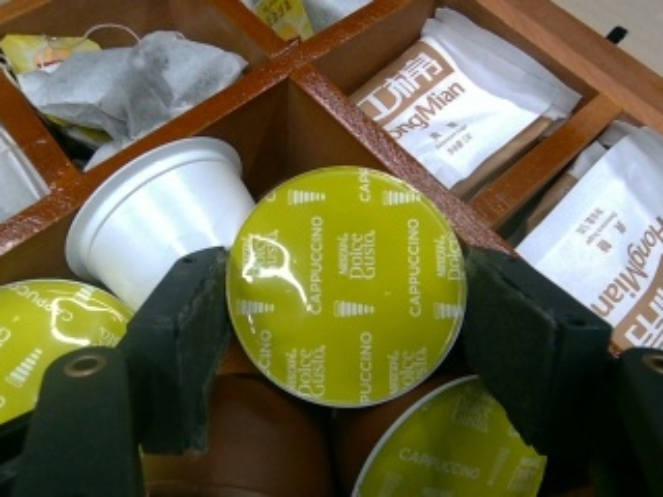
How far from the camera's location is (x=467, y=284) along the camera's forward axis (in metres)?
0.09

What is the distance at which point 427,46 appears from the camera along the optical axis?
14.6 centimetres

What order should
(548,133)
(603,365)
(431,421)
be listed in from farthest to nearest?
(548,133)
(431,421)
(603,365)

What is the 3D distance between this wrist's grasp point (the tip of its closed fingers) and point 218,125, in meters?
0.05

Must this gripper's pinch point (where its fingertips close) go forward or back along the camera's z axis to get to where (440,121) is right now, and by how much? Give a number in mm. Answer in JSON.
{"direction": "forward", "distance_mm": 25}

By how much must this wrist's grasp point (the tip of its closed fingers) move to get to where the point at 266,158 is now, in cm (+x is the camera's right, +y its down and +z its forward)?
(-2.2, -3.4, 2.3)

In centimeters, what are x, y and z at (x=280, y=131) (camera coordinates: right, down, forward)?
(-1.5, -3.4, 13.0)

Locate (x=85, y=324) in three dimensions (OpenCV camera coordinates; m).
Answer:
(-0.058, 0.018, 0.103)

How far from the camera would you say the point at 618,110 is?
12.4 cm

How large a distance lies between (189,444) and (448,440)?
0.05m

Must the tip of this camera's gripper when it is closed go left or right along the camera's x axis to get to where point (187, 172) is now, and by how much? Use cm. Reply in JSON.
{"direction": "left", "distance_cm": 3.6}

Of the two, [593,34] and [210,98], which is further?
[593,34]

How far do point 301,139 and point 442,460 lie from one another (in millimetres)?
89

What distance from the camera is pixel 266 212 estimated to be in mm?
97

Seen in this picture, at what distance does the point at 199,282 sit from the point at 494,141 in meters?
0.10

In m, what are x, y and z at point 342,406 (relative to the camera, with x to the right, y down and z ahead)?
(0.002, 0.033, 0.093)

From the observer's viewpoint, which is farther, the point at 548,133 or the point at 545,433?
the point at 548,133

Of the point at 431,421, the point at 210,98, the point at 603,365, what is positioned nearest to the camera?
the point at 603,365

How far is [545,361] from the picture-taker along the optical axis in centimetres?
6.6

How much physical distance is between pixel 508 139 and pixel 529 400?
86 millimetres

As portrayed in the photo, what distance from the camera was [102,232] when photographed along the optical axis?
0.331 ft

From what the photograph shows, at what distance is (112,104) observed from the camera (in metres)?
0.11

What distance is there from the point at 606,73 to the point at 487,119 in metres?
0.03

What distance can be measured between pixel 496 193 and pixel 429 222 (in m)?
0.02

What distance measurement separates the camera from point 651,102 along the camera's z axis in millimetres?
127

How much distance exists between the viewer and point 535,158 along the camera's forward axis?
11.5cm
